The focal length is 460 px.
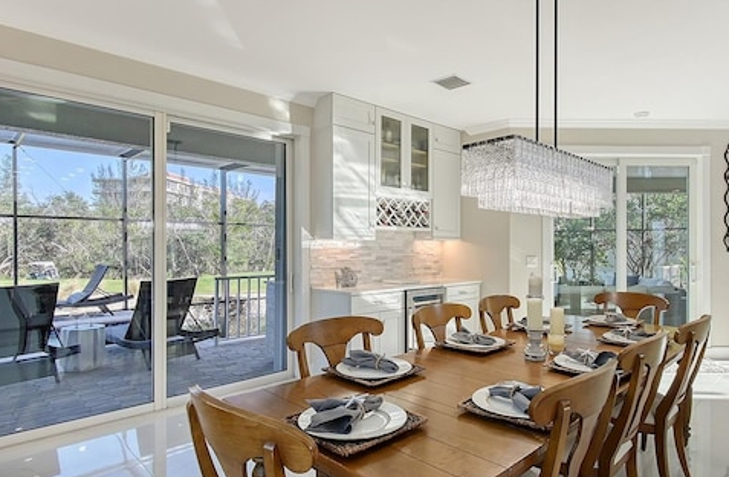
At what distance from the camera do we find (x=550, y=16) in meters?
2.61

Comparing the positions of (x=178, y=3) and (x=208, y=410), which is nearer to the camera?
(x=208, y=410)

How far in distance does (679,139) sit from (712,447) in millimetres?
3445

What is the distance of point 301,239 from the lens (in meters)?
4.37

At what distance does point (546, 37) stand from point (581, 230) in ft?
9.14

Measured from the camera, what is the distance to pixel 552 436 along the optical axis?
4.01 feet

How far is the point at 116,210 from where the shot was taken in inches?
140

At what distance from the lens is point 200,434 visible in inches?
54.6

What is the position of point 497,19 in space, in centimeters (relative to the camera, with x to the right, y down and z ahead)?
(80, -132, 268)

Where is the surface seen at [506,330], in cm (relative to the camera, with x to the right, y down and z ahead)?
(95, 61, 295)

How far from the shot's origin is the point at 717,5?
2404mm

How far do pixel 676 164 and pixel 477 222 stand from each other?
2340 millimetres

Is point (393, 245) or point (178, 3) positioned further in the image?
point (393, 245)

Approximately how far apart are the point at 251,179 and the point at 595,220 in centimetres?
374

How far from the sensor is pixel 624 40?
2873 mm

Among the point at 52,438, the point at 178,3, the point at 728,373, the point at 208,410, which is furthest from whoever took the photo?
the point at 728,373

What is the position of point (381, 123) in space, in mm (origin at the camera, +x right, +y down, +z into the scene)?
(184, -1144, 4551)

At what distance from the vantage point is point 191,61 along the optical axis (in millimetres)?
3580

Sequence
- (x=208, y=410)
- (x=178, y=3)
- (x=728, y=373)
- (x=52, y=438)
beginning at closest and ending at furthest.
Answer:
(x=208, y=410), (x=178, y=3), (x=52, y=438), (x=728, y=373)

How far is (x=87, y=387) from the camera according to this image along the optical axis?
3518mm

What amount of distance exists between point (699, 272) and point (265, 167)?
4.80 meters

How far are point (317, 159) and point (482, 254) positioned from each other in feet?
7.22

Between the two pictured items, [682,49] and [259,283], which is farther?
[259,283]
